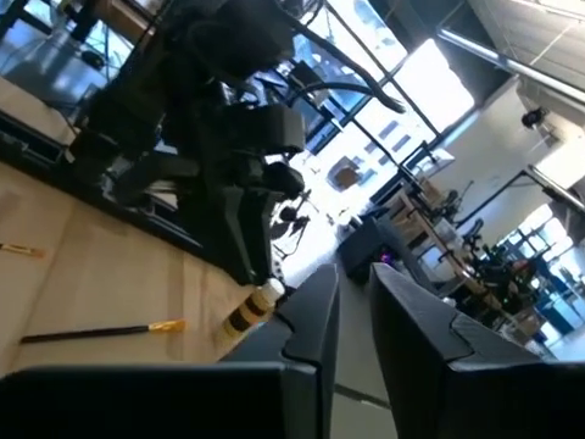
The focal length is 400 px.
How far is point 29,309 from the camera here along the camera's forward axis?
39.6 cm

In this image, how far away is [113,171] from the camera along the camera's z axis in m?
0.555

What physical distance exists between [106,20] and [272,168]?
1240 mm

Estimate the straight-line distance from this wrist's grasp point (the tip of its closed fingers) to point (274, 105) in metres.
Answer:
0.233

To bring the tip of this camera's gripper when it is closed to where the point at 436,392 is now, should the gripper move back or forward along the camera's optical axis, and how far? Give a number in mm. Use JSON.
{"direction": "back", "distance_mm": 45}

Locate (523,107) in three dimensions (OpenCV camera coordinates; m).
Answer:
(2.771, -1.340, 4.525)

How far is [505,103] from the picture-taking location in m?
4.588

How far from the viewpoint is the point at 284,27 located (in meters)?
0.318

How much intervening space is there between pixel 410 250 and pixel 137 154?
3331 millimetres

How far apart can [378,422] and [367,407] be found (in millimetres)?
101

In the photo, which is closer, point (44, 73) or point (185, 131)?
point (185, 131)

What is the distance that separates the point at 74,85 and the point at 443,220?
3056 millimetres

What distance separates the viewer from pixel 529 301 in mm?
3362

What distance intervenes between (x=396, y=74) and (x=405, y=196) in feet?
5.187

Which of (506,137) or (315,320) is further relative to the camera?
(506,137)

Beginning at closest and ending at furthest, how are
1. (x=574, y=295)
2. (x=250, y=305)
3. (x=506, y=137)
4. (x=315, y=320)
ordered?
(x=315, y=320) < (x=250, y=305) < (x=574, y=295) < (x=506, y=137)

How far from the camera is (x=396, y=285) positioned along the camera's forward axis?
0.088 m

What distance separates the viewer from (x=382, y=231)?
3613 millimetres

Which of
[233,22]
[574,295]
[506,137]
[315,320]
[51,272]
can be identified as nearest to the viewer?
[315,320]

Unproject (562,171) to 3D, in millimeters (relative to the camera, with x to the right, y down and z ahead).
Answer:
(3090, -551, 4282)

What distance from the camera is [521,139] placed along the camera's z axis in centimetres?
447.8

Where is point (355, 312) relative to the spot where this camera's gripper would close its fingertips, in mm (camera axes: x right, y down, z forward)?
(487, 730, 3061)

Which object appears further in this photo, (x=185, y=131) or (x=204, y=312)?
(x=204, y=312)

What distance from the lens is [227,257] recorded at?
0.318m

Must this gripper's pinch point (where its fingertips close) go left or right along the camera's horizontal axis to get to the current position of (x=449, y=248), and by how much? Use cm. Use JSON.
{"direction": "right", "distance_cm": 134.3}

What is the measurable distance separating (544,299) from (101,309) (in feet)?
15.878

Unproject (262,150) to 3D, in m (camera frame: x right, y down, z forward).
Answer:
(-0.024, -0.056, 0.328)
